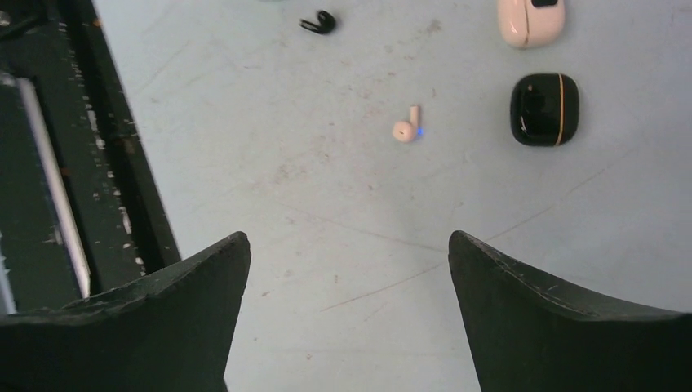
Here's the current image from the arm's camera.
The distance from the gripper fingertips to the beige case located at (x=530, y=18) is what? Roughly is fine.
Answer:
22 centimetres.
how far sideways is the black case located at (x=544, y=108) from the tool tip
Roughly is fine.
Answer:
Right by 14 centimetres.
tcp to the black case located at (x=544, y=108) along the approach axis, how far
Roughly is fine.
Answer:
12 centimetres.
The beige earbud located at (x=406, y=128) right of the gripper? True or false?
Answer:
True.
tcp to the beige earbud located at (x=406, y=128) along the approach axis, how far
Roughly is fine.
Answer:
12 centimetres.
